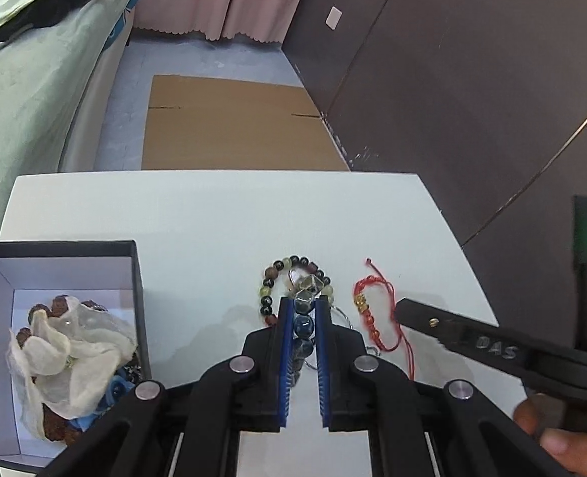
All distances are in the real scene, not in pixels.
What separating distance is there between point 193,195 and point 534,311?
678mm

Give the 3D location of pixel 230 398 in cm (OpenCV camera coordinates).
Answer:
(-1.5, 3.7, 6.4)

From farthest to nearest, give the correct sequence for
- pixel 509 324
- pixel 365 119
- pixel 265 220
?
pixel 365 119, pixel 509 324, pixel 265 220

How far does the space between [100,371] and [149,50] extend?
1533mm

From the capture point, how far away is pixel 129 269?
16.1cm

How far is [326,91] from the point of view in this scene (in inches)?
45.78

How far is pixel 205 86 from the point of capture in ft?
3.61

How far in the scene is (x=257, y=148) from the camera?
98.6cm

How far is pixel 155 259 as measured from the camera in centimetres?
20.6

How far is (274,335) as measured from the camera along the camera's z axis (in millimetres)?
93

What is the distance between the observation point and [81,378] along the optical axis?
0.338 feet

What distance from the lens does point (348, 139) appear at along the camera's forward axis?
3.518 ft

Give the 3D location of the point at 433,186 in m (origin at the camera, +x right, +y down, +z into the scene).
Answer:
(0.370, -0.135, 0.753)

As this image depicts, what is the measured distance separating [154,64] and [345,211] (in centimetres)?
126.8

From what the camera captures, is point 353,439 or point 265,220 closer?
point 353,439

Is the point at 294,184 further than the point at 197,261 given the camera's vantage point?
Yes

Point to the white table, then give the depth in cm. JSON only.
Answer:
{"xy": [214, 222], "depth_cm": 23.9}

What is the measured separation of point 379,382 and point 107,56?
93.1 cm

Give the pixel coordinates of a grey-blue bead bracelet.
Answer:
[304,326]
